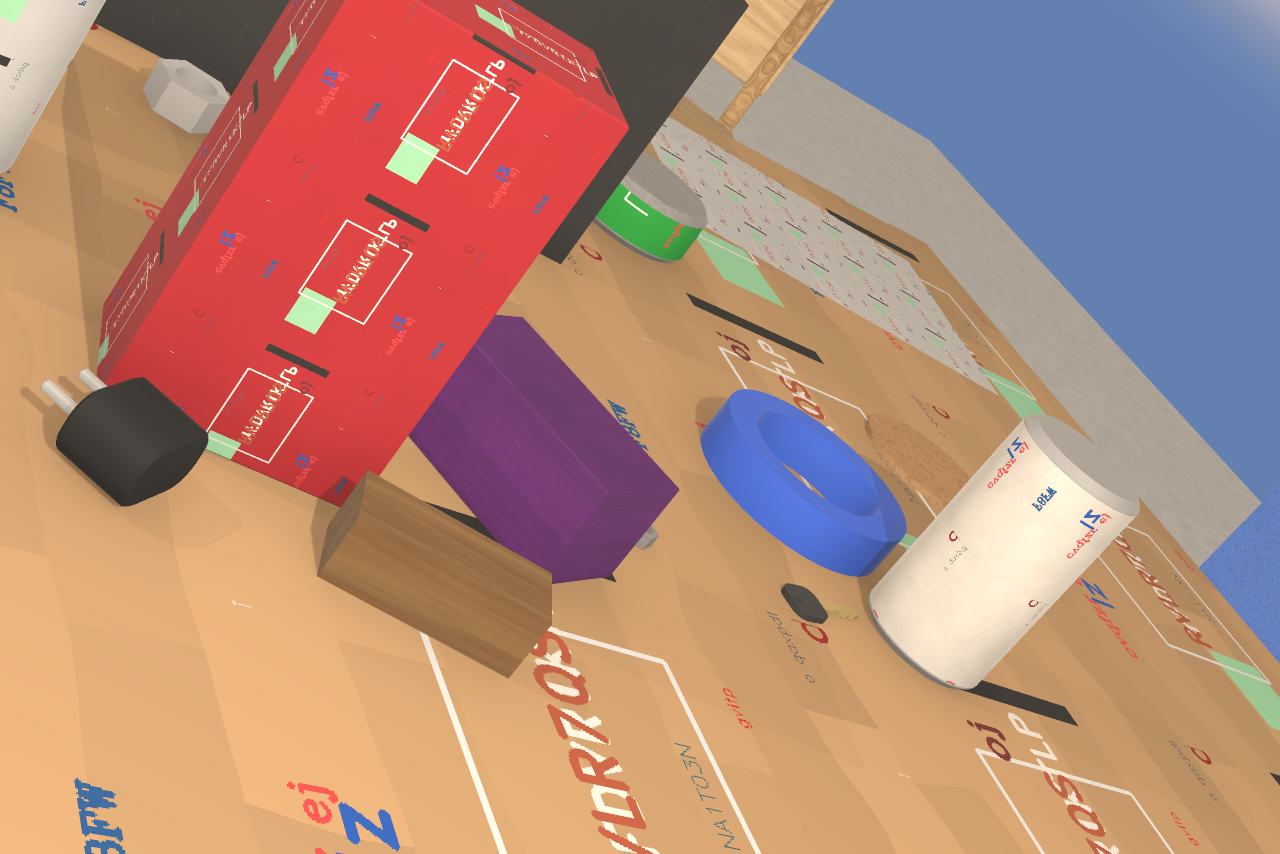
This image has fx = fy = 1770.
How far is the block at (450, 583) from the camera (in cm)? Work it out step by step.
True span ~ 8.0 cm
Edges: (333, 518), (542, 635)
Span in the image = sqrt((542 - 333)**2 + (635 - 518)**2) = 240 px
Distance from the camera = focal length * true span / span in the image = 1770 * 8.0 / 240 = 59.0 cm
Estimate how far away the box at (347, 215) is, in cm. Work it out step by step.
True span ~ 11.2 cm
Edges: (212, 128), (495, 312)
Span in the image = sqrt((495 - 212)**2 + (312 - 128)**2) = 338 px
Distance from the camera = focal length * true span / span in the image = 1770 * 11.2 / 338 = 58.7 cm
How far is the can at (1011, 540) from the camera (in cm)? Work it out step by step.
True span ~ 13.1 cm
Edges: (903, 658), (1097, 448)
Span in the image = sqrt((1097 - 903)**2 + (658 - 448)**2) = 286 px
Distance from the camera = focal length * true span / span in the image = 1770 * 13.1 / 286 = 81.1 cm
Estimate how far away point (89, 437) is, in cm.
53.0
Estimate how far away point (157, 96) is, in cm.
78.4
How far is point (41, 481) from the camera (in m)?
0.526
